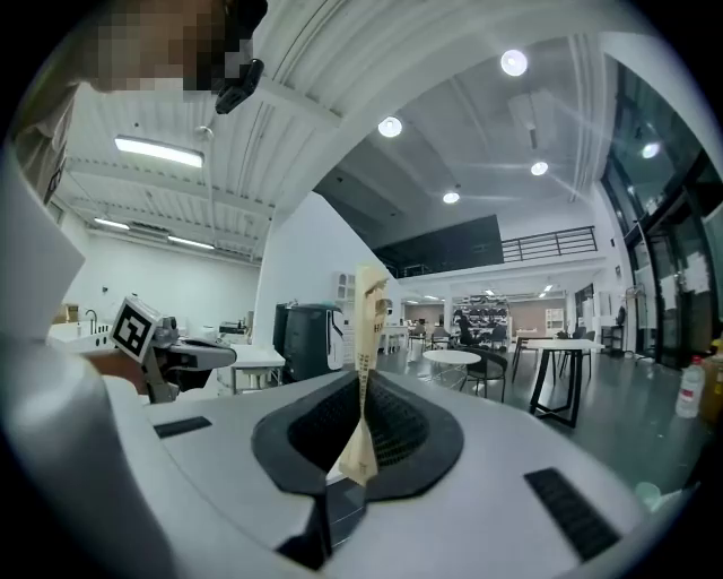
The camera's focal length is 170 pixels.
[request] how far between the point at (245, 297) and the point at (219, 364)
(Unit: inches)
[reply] about 218.2 inches
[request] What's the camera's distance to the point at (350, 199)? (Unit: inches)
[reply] about 278.8 inches
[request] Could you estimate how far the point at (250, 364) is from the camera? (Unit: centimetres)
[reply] about 122.9 centimetres
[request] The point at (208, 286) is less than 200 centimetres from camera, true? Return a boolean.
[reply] false
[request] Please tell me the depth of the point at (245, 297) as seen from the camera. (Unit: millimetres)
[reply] about 4569 millimetres
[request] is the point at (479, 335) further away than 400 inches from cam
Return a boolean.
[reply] false
